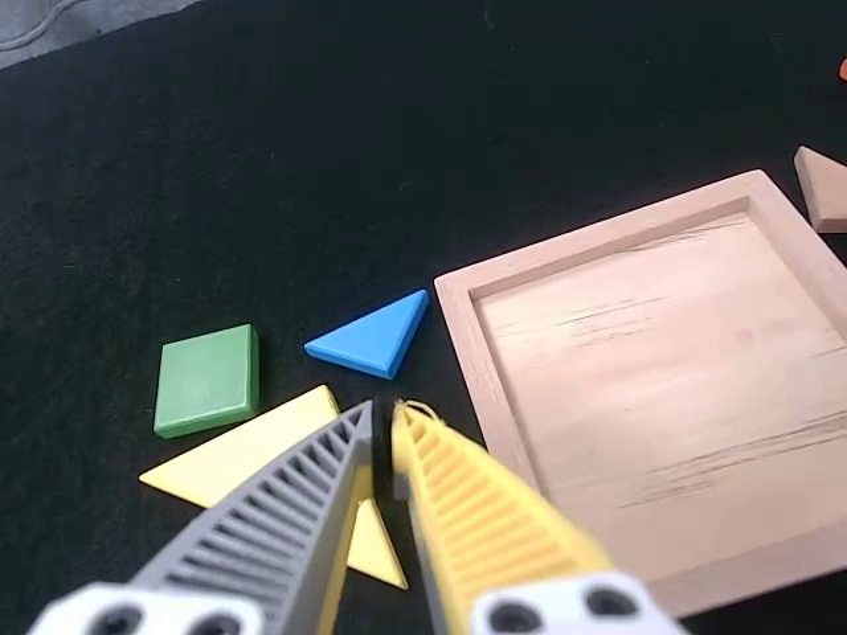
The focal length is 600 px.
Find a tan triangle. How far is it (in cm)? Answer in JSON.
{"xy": [827, 189], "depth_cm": 18.8}
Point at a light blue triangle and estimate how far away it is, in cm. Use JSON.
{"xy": [373, 339], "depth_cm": 20.1}
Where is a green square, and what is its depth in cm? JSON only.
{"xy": [207, 379], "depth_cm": 20.4}
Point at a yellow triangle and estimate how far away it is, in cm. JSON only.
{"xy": [245, 457], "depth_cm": 18.6}
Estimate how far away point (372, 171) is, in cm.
25.2
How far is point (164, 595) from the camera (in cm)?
7.5
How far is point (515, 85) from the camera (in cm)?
26.2
